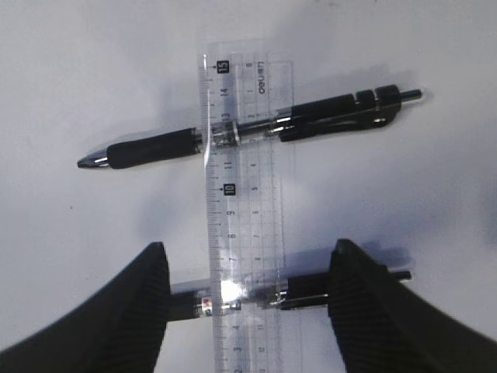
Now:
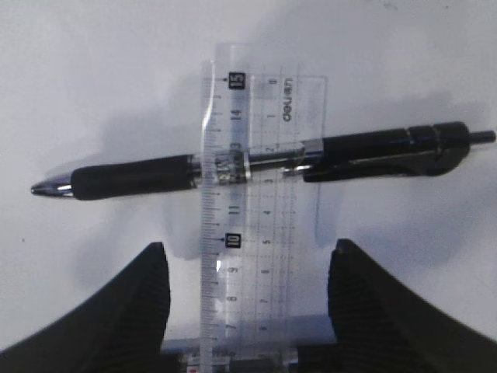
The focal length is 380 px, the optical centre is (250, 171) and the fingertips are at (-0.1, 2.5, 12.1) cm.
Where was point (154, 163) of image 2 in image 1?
[167, 136]
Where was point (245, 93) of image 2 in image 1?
[229, 75]
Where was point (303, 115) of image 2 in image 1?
[274, 89]
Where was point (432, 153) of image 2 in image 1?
[373, 110]
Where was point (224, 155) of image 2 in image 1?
[218, 124]
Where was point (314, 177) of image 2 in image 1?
[287, 136]
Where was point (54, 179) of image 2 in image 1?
[92, 155]
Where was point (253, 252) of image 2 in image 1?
[245, 197]
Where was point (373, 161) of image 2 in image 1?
[330, 120]
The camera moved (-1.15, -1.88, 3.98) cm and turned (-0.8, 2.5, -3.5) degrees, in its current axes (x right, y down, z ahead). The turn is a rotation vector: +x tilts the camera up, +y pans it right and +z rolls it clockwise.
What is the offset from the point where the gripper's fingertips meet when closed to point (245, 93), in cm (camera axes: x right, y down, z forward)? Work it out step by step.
Match in image 1: (229, 75)
Lens distortion: small
Corrected for the turn = (229, 75) rotated by (0.8, -2.5, 3.5) degrees = (218, 67)
Disparity in x = 218 - 245 = -27 px
Pixels from centre = 218 - 250 = -32 px
Depth = (focal length * move right - pixels from centre * move ahead) / disparity = (380 * (-1.15) - (-32) * 3.98) / (-27) = (-437 - (-127.36)) / (-27) = -309.64 / (-27) = 11.5 cm
Right of the camera = (x - centre x) * depth / focal length = (245 - 250) * 11.5 / 380 = -0.2 cm
Down from the camera = (y - centre y) * depth / focal length = (93 - 171) * 11.5 / 380 = -2.4 cm
Offset = (right, down, depth) - fingertips = (-0.2, -2.4, 11.5) - (-0.1, 2.5, 12.1) = (-0.1, -4.9, -0.6) cm
Between the fingers? no
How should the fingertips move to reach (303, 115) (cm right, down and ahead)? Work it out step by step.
Match in image 1: (274, 89)
Lens distortion: small
Corrected for the turn = (274, 89) rotated by (0.8, -2.5, 3.5) degrees = (263, 85)
Disparity in x = 263 - 303 = -40 px
Pixels from centre = 263 - 250 = 13 px
Depth = (focal length * move right - pixels from centre * move ahead) / disparity = (380 * (-1.15) - 13 * 3.98) / (-40) = (-437 - 51.74) / (-40) = -488.74 / (-40) = 12.2 cm
Right of the camera = (x - centre x) * depth / focal length = (303 - 250) * 12.2 / 380 = 1.7 cm
Down from the camera = (y - centre y) * depth / focal length = (115 - 171) * 12.2 / 380 = -1.8 cm
Offset = (right, down, depth) - fingertips = (1.7, -1.8, 12.2) - (-0.1, 2.5, 12.1) = (1.8, -4.3, 0.1) cm
Between the fingers? no
